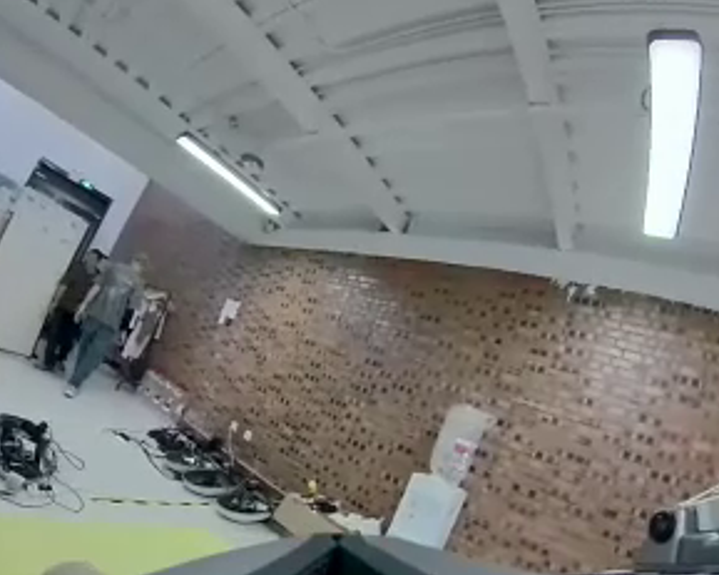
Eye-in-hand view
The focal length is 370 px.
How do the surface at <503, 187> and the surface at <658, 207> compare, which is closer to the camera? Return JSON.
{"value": "surface at <658, 207>"}

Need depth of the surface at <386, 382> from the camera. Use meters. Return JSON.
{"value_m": 2.9}

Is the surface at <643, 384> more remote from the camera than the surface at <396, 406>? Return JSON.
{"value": false}

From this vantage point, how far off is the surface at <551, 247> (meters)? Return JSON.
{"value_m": 2.7}

